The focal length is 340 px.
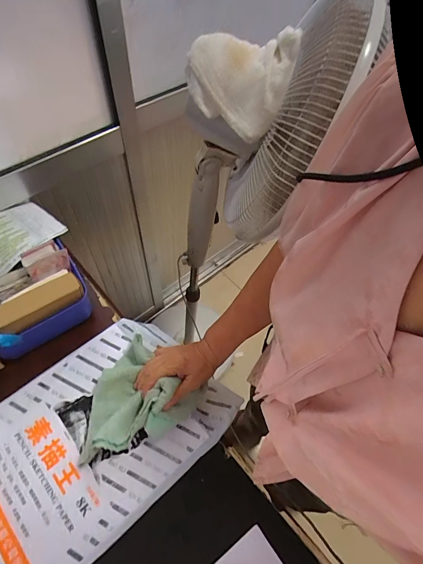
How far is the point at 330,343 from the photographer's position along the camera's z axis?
266 millimetres

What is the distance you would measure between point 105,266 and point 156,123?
1.672ft

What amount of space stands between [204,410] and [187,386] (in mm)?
84

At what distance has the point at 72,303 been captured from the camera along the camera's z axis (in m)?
0.56

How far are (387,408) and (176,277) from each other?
1221mm

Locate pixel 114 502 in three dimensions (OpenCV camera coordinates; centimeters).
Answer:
(-13.7, 31.1, 47.6)

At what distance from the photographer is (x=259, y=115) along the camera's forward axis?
1.689ft

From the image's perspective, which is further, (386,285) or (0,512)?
(0,512)

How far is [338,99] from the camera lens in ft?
1.33

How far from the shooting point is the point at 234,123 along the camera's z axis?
520mm

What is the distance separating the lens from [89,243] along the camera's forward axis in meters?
1.00

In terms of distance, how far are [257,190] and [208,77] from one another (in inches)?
7.42

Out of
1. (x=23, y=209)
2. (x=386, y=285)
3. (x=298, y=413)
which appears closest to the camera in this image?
(x=386, y=285)

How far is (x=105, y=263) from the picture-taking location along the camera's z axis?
111.5cm

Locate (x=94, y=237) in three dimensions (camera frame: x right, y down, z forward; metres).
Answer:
(-0.349, -0.132, 1.004)

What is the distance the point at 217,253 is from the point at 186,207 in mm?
451

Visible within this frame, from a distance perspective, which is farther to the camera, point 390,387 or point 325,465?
point 325,465

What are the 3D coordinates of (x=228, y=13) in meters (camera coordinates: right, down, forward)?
(0.047, -0.764, 0.955)

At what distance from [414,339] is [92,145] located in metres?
0.69

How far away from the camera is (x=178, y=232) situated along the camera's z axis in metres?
1.24

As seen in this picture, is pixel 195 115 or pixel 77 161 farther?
pixel 77 161

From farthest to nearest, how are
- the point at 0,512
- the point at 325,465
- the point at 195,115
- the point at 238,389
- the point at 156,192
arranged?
the point at 238,389 > the point at 156,192 > the point at 195,115 > the point at 0,512 > the point at 325,465

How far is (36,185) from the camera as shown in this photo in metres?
0.69
